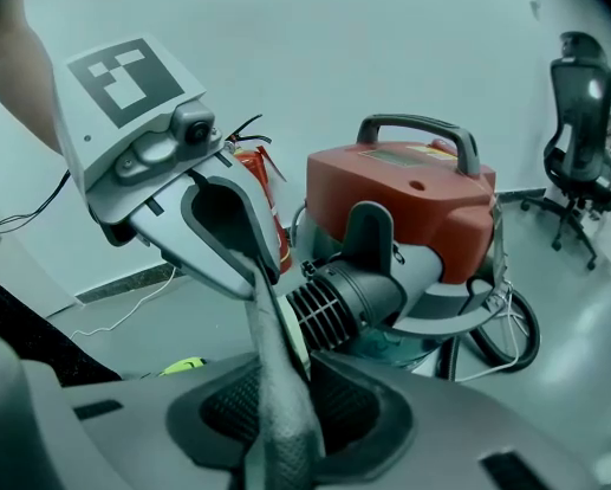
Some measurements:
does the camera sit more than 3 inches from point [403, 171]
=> Yes.
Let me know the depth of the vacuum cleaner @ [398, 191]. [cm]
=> Roughly 10.7 centimeters.
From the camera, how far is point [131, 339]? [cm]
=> Roughly 46.2 centimeters.
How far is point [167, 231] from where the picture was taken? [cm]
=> Roughly 8.8 centimeters.
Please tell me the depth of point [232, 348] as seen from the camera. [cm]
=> Roughly 44.3 centimeters.
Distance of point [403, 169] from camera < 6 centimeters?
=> No.
